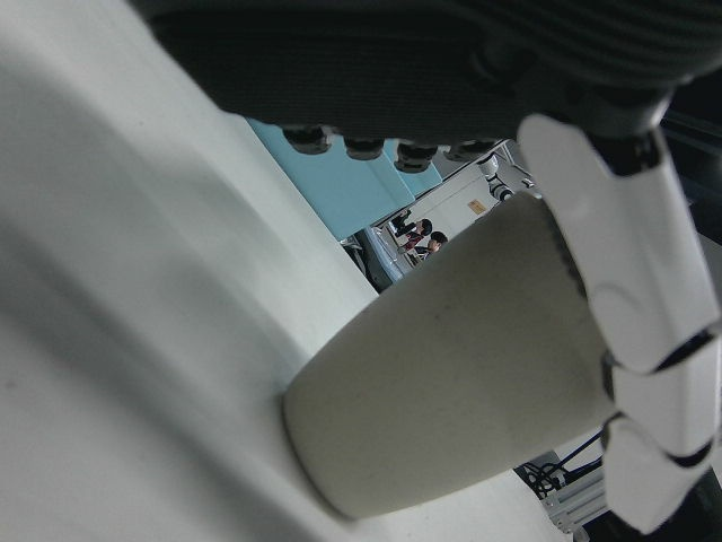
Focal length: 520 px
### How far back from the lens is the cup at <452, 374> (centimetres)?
It's roughly 14.3 centimetres from the lens.

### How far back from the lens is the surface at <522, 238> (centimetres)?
It's roughly 14.1 centimetres from the lens.

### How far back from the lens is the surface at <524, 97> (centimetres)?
It's roughly 7.7 centimetres from the lens.

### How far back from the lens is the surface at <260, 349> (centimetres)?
It's roughly 19.2 centimetres from the lens.

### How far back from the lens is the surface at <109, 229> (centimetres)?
It's roughly 14.8 centimetres from the lens.

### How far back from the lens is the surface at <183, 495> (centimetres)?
It's roughly 11.1 centimetres from the lens.

